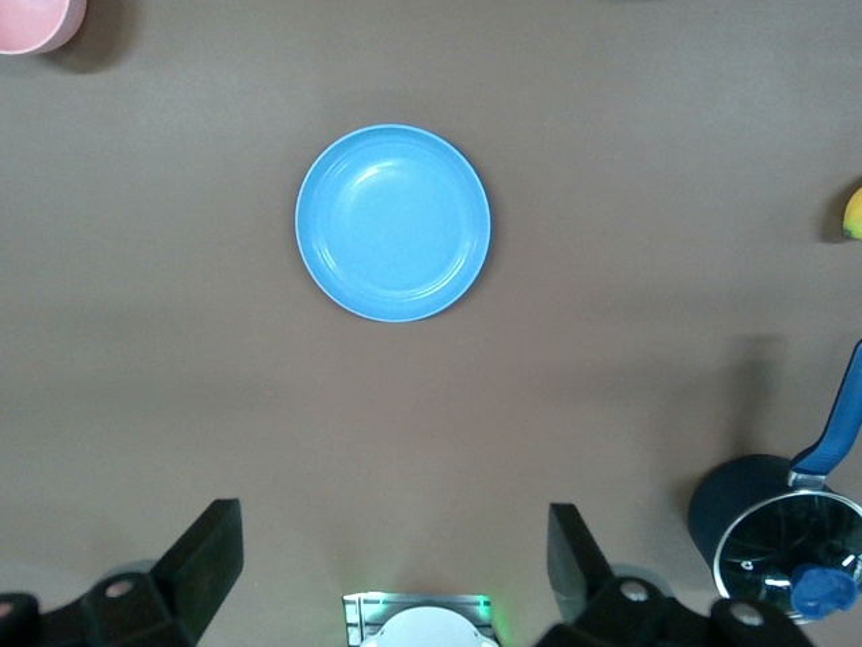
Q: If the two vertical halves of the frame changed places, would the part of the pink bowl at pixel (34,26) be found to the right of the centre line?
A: yes
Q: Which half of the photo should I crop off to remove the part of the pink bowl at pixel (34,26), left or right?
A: left
